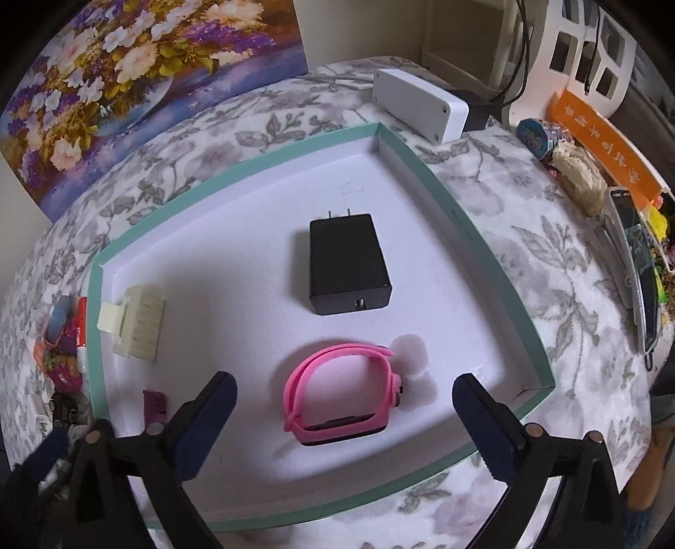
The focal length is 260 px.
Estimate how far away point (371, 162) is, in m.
0.20
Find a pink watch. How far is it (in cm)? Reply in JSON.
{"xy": [348, 428], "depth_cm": 11.4}
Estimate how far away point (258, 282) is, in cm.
16.6
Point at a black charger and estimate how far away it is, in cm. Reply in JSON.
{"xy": [348, 269], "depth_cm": 13.3}
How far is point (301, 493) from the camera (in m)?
0.12
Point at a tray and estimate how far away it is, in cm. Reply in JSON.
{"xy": [226, 252], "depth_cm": 17.6}
